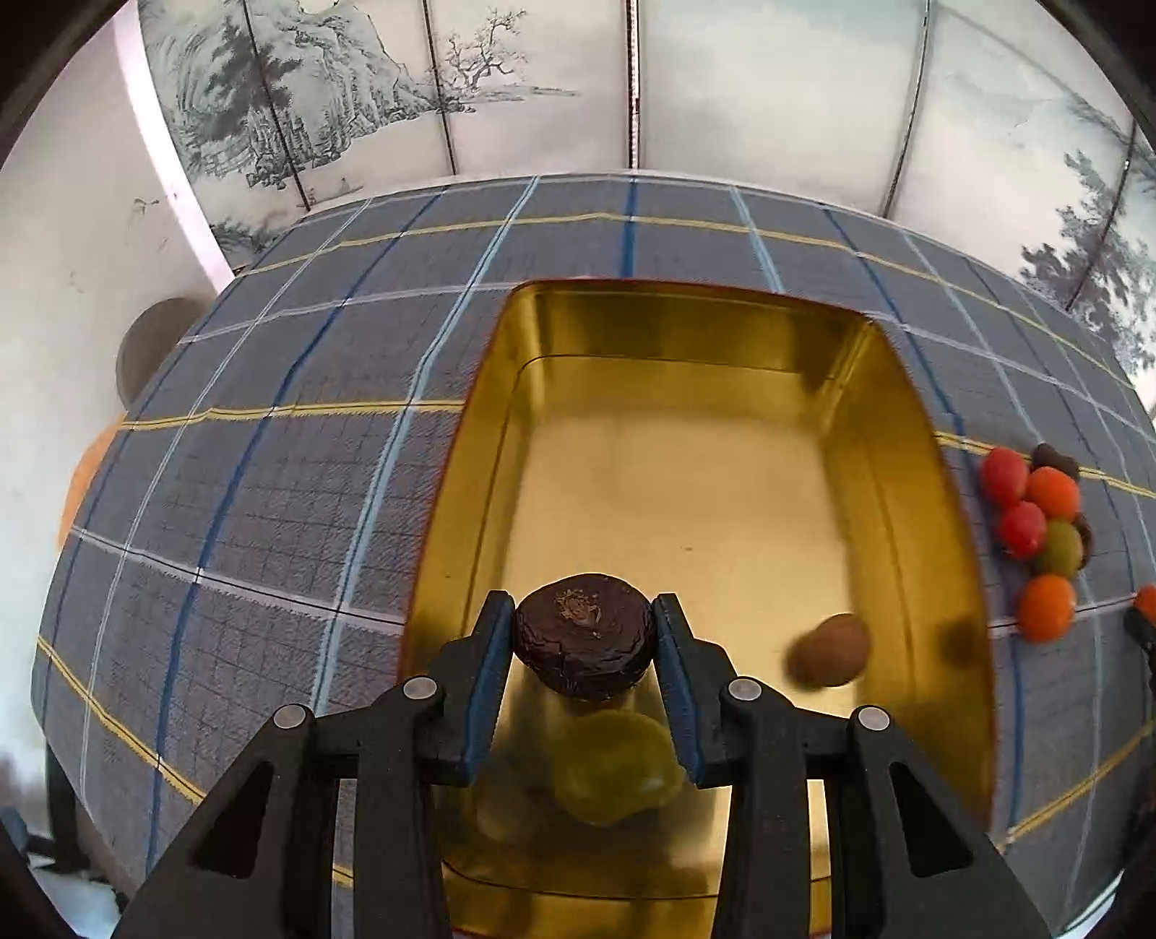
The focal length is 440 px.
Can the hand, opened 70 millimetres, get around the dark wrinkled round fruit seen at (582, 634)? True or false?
true
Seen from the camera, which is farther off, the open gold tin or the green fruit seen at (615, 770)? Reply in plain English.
Depth comparison of the open gold tin and the green fruit seen at (615, 770): the farther is the open gold tin.
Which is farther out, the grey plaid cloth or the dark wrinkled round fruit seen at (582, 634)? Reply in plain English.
Between the grey plaid cloth and the dark wrinkled round fruit seen at (582, 634), the one lying at greater depth is the grey plaid cloth.
